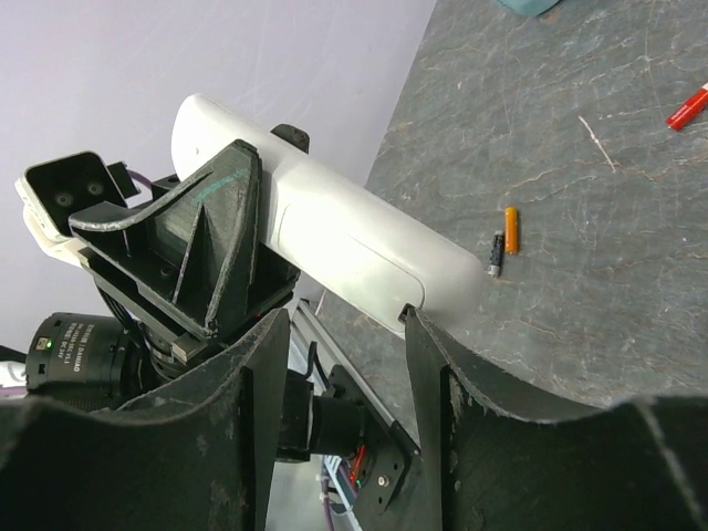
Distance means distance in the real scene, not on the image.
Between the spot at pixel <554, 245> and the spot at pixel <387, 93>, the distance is four hundred fifty-six millimetres.
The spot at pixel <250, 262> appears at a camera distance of one hundred seventy-seven millimetres.
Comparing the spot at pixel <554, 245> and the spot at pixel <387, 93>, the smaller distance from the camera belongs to the spot at pixel <554, 245>.
